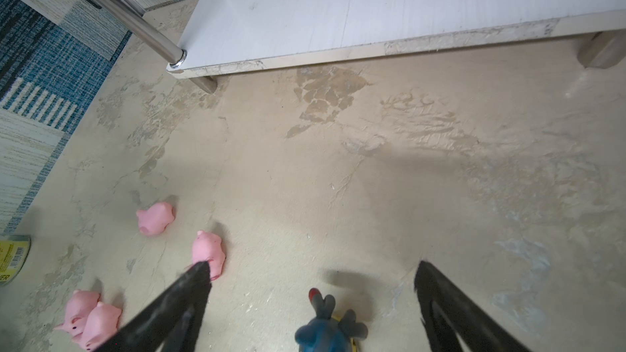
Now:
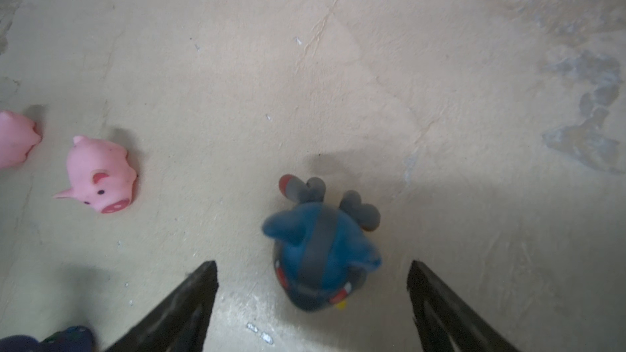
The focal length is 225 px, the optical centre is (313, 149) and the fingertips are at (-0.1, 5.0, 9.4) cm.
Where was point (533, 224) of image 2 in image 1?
out of view
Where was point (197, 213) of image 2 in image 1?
[257, 294]
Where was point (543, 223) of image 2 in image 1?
out of view
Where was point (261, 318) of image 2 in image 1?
out of view
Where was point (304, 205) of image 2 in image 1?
[318, 320]
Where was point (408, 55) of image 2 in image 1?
[402, 213]
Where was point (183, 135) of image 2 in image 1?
[255, 237]
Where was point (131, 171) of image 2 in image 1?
[223, 255]
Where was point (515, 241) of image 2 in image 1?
out of view
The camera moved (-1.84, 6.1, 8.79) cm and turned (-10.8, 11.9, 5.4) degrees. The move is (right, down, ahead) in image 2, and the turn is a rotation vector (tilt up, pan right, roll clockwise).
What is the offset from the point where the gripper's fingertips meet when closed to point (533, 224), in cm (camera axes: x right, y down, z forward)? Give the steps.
Same point in image 1: out of view, so can't triangulate
Depth ≈ 10.9 cm
Right of the camera ≈ 10.7 cm
Down from the camera ≈ 3.4 cm
From the fingertips = (right, down, depth) − fingertips = (10.7, 3.4, 10.9) − (-0.1, 5.0, 9.4) = (10.8, -1.6, 1.5) cm
Is that point where the fingertips would close? no
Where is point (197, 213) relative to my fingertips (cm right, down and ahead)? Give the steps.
Same point in image 1: (257, 294)
Lens distortion: small, but non-square pixels can throw off triangulation
Depth ≈ 14.4 cm
Right of the camera ≈ -7.4 cm
Down from the camera ≈ 3.8 cm
From the fingertips = (right, down, depth) − fingertips = (-7.4, 3.8, 14.4) − (-0.1, 5.0, 9.4) = (-7.3, -1.2, 5.0) cm
Is that point where the fingertips would close? no
